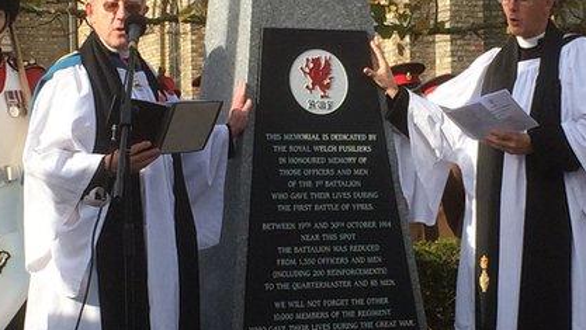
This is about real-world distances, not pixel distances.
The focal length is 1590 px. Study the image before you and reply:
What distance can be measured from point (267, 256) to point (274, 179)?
14.1 inches

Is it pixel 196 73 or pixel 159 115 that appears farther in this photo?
pixel 196 73

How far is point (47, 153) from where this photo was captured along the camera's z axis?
663 cm

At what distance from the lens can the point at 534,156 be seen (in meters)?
7.22

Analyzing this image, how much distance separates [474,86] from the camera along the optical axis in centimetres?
770

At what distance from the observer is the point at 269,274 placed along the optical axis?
720cm

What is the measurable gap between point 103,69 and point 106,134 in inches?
10.8

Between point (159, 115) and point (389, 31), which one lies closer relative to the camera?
point (159, 115)

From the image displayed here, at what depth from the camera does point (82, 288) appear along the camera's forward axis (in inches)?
263

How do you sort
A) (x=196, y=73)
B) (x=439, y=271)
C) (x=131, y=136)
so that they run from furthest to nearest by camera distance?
(x=196, y=73), (x=439, y=271), (x=131, y=136)

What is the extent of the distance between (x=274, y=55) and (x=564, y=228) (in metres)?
1.55

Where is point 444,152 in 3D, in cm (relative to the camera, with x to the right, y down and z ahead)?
(73, -6, 766)

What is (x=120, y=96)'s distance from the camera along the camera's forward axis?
21.0 feet

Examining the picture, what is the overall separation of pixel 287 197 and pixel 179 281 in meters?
0.72

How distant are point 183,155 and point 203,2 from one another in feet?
17.8

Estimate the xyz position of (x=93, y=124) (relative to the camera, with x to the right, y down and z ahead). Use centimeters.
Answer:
(-84, -17, 674)

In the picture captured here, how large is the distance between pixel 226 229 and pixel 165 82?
0.86 metres

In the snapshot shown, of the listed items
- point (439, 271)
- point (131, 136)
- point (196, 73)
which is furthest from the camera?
point (196, 73)

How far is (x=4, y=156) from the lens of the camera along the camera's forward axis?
7210 mm

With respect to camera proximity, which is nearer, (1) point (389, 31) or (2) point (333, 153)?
(2) point (333, 153)

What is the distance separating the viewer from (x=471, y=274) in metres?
7.46

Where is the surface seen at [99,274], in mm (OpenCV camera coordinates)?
(-815, 461, 6721)

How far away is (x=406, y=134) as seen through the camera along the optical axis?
300 inches
